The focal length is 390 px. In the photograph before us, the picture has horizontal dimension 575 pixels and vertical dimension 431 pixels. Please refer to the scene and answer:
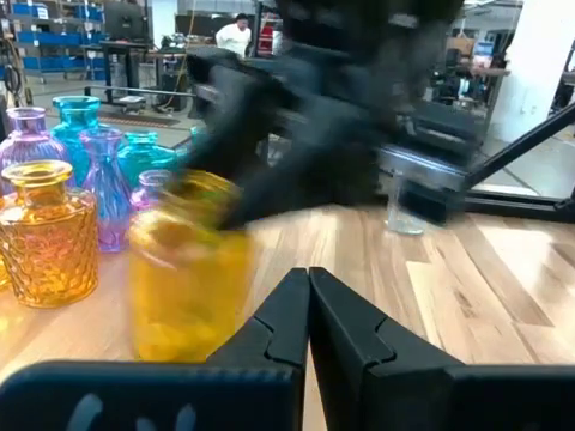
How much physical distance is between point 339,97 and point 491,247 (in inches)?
18.01

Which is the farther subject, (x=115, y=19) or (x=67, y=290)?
(x=115, y=19)

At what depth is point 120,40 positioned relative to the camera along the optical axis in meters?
4.683

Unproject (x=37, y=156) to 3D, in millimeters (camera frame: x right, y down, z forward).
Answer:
(-219, -52, 331)

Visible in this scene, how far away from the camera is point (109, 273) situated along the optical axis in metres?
0.338

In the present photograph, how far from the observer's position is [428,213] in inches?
7.38

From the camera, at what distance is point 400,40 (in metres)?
0.202

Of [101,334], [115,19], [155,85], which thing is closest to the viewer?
[101,334]

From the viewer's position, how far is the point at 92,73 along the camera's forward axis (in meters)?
4.820

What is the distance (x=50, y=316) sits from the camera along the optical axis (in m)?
0.280

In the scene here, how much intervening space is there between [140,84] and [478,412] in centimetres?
565.2

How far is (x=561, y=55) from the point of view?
3.718 meters

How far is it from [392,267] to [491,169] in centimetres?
29.6

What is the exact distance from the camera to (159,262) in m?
0.199

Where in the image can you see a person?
[237, 34]

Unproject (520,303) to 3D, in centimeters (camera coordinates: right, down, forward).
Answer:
(25.5, 9.6, 42.8)

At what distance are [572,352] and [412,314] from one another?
0.142 m

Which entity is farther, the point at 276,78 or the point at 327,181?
the point at 276,78
